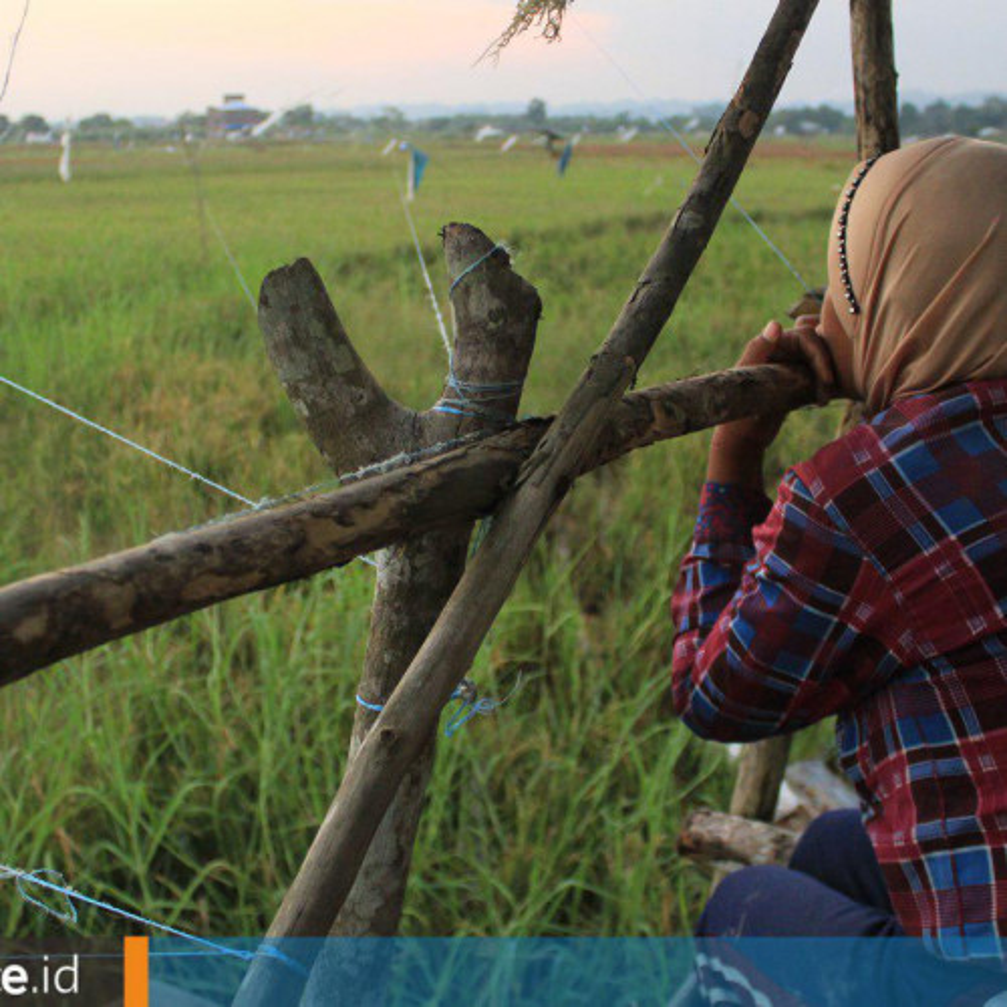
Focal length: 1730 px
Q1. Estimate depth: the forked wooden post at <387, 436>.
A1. The z-distance from the camera to the forked wooden post at <387, 436> is 1.27 m.

